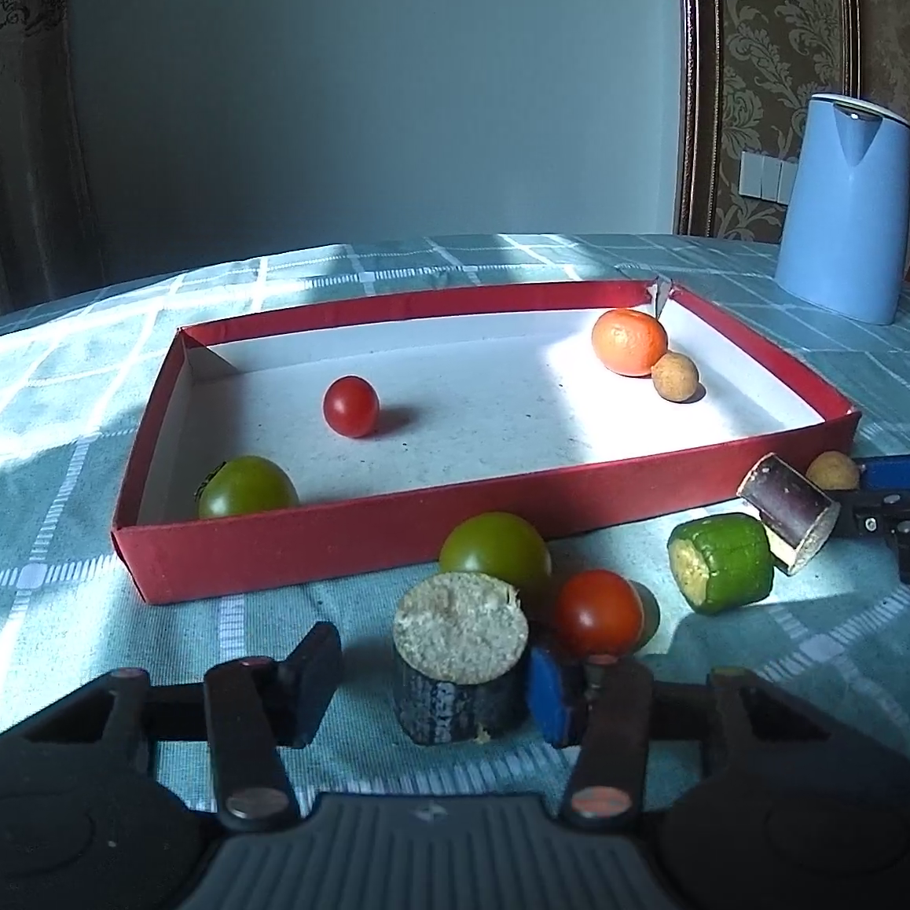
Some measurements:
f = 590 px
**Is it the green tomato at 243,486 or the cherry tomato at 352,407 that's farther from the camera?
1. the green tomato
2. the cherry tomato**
2

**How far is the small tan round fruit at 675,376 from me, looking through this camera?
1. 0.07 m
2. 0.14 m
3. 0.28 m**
3

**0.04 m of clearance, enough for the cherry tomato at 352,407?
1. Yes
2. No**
1

